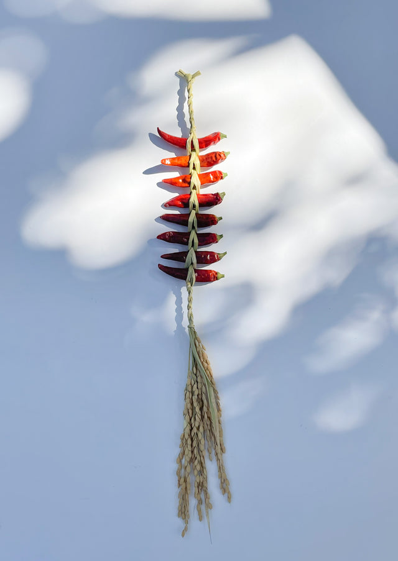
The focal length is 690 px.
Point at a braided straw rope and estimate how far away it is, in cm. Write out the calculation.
Pixel: (198, 372)
Endpoints: (191, 74), (209, 529)
Apparent size = √((209 - 191)² + (529 - 74)²) = 455 px
True size ≈ 38.1 cm
Depth = focal length × true size / apparent size = 690 × 38.1 / 455 = 57.8 cm
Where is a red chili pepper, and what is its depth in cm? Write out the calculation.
Pixel: (202, 159)
Endpoints: (161, 163), (226, 157)
Apparent size = √((226 - 161)² + (163 - 157)²) = 65 px
True size ≈ 5.6 cm
Depth = focal length × true size / apparent size = 690 × 5.6 / 65 = 59.4 cm
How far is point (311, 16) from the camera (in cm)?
62.2
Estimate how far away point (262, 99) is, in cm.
61.5
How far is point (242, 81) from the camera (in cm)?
61.4
